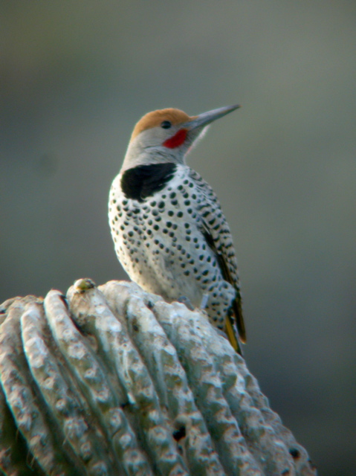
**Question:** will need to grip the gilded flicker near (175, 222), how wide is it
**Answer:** 6.7 centimeters

